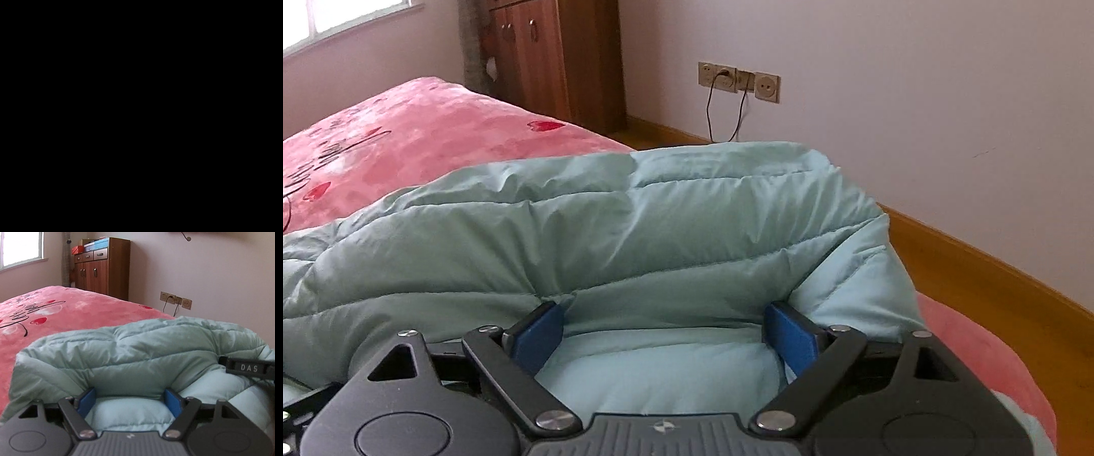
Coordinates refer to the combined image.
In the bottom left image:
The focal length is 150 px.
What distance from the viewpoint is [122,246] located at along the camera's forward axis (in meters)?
1.230

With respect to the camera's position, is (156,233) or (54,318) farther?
(156,233)

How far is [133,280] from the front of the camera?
143.5cm

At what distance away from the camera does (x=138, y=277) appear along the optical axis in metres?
1.371

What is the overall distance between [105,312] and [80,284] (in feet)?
5.240

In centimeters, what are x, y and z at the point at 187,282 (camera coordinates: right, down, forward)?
(40.1, -49.9, 106.7)

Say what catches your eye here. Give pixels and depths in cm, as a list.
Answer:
- pink heart-print bed (43, 321): 33.0 cm
- wooden cabinet (100, 266): 132.5 cm

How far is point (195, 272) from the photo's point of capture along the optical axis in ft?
3.214

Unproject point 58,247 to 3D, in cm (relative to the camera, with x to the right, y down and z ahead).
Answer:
(-109.1, -142.7, 153.0)

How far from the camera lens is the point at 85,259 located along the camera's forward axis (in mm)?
1452

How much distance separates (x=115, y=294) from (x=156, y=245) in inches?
25.72

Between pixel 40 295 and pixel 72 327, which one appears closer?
pixel 72 327

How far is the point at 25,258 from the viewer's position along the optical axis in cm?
131.2

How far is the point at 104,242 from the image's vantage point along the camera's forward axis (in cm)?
116.2

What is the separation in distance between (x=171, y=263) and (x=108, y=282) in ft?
2.049

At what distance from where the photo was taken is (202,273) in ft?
3.089

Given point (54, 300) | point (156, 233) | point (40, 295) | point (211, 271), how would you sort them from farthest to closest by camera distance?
point (156, 233) > point (211, 271) > point (40, 295) > point (54, 300)

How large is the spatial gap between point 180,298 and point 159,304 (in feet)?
0.761
